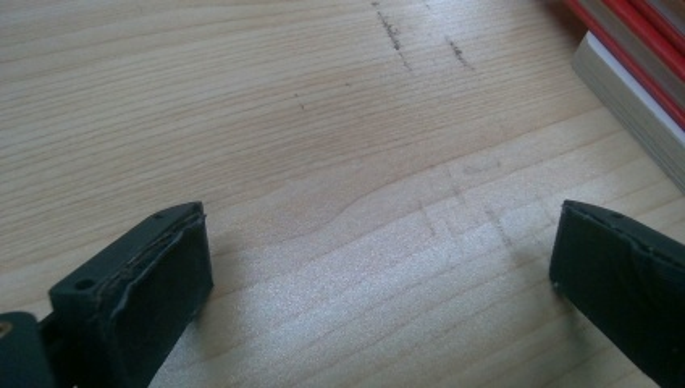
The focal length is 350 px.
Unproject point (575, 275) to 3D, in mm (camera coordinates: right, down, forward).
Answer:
(52, 18, 78)

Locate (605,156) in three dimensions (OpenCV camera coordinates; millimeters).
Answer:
(85, -12, 113)

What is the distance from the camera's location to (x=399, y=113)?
0.121 m

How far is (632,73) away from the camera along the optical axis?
113mm

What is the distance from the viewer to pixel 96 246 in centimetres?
10.2

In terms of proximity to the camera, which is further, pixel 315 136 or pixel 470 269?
pixel 315 136

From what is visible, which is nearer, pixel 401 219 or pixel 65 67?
pixel 401 219

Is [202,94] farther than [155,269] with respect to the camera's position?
Yes

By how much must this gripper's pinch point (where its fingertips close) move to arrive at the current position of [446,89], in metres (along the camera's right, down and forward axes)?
(0.028, -0.045, 0.013)

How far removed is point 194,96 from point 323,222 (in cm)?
6.8

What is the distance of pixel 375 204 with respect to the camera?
10.6 cm

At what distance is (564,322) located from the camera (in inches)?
3.58

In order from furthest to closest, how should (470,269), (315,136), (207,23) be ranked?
(207,23)
(315,136)
(470,269)

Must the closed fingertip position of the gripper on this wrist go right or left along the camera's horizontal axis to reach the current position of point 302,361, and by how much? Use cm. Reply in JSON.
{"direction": "left", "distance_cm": 2.0}

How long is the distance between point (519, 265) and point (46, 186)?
0.480 feet

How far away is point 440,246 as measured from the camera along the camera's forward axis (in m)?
0.100

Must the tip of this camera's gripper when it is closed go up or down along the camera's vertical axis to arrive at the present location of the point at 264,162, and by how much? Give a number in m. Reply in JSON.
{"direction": "up", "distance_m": 0.018}

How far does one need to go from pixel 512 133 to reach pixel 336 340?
8.7cm

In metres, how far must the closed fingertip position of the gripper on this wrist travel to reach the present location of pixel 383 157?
0.020

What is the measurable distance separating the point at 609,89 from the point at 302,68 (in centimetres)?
10.7

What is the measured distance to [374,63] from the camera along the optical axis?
13.2 cm

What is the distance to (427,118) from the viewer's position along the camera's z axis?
0.395 feet

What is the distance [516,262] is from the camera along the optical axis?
98 mm

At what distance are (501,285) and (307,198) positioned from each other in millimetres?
60

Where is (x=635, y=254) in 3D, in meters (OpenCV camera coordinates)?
(0.053, 0.011, 0.063)

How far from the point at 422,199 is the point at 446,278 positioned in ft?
0.080

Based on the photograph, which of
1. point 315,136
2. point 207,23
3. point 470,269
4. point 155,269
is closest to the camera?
point 155,269
